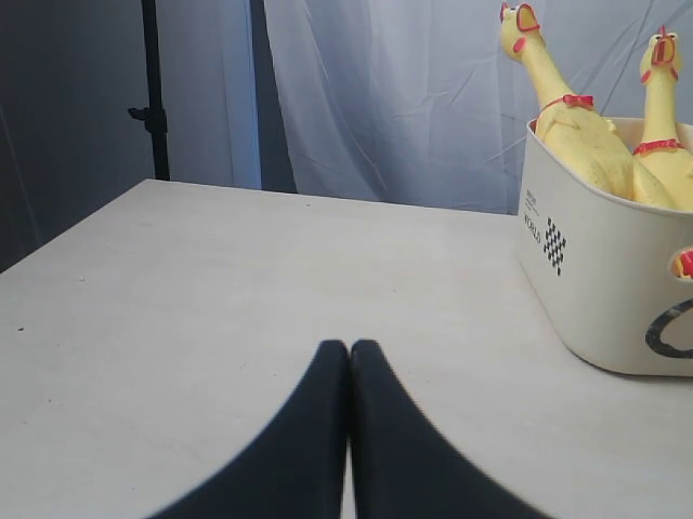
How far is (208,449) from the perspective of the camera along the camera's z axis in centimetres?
34.7

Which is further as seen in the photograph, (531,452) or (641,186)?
(641,186)

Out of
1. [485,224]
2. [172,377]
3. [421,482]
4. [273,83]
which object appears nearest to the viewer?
[421,482]

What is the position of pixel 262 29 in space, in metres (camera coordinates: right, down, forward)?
(-0.146, -0.366, 0.953)

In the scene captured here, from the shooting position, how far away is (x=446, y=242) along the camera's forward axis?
2.010ft

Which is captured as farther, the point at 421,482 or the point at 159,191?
the point at 159,191

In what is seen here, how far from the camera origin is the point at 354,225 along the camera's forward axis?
65.0cm

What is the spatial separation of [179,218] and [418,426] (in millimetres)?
613

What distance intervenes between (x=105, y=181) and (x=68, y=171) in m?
0.096

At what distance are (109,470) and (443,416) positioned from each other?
0.219 meters

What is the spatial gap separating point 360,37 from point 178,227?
1.349 ft

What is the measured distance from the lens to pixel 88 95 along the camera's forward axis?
113.0cm

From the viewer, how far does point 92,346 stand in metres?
0.436

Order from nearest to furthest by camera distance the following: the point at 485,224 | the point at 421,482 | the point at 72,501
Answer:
the point at 421,482
the point at 72,501
the point at 485,224

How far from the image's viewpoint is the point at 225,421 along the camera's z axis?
0.368 m

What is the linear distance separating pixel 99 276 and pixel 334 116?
0.520m

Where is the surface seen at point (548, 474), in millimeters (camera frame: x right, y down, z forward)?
(127, 149, 336)

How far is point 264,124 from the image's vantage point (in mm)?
1075

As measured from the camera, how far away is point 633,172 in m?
0.456

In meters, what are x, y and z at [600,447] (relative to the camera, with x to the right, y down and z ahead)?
(0.169, 0.140, 0.356)

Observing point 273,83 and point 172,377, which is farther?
point 273,83

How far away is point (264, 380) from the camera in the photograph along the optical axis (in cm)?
40.5

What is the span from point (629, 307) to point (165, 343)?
356 millimetres
